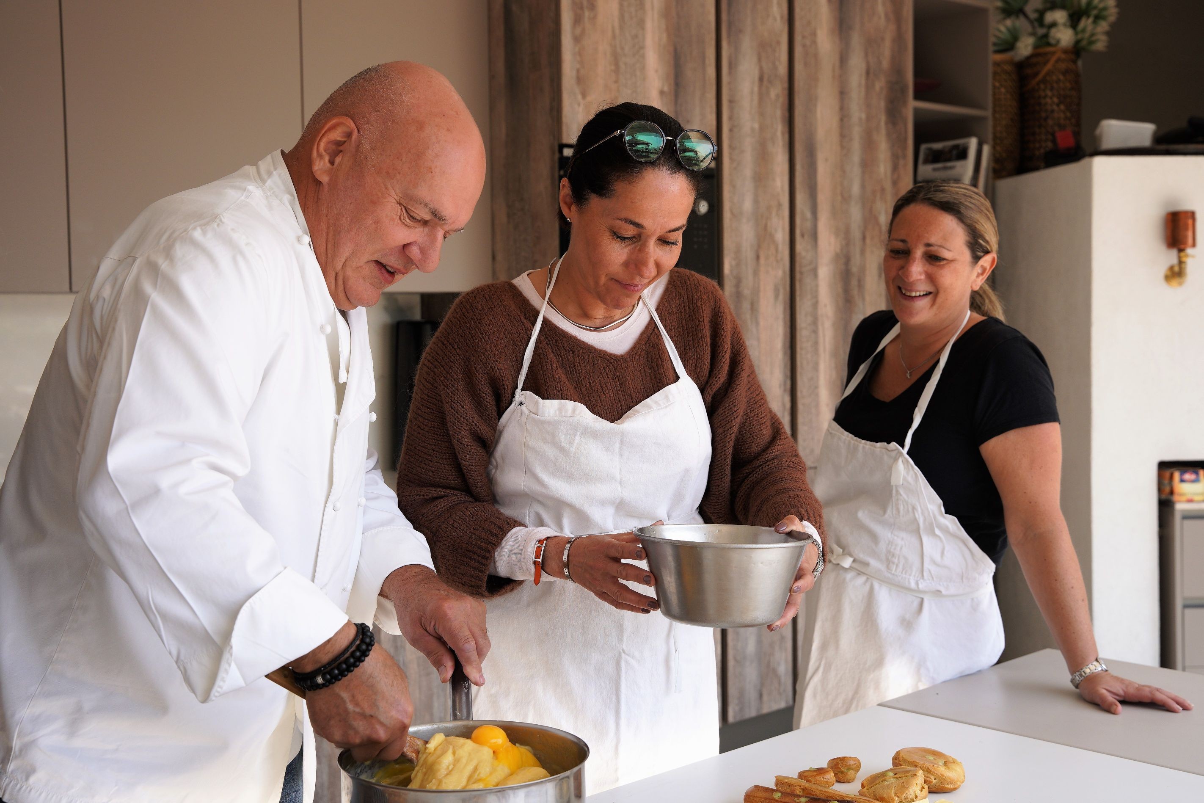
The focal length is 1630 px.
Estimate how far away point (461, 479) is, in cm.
234.4
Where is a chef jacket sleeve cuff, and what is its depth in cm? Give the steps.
Location: (275, 631)
Edge pixels: (201, 699), (323, 592)
Apparent size = sqrt((323 - 201)**2 + (699 - 592)**2) = 162 px
Real size ~ 16.3 cm
Distance = focal length * real size / apparent size = 1630 * 16.3 / 162 = 164.0 cm
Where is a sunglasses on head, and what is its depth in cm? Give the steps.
Location: (655, 141)
Edge pixels: (582, 150), (717, 150)
Apparent size = 717 - 582 = 135 px
Real size ~ 18.5 cm
Distance = focal length * real size / apparent size = 1630 * 18.5 / 135 = 223.4 cm
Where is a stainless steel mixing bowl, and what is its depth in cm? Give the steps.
Location: (723, 572)
Edge pixels: (648, 566), (794, 575)
Apparent size = sqrt((794 - 648)**2 + (575 - 566)**2) = 146 px
Real size ~ 17.1 cm
Distance = focal length * real size / apparent size = 1630 * 17.1 / 146 = 190.9 cm
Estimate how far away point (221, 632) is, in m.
1.63
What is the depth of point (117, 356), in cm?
164.0
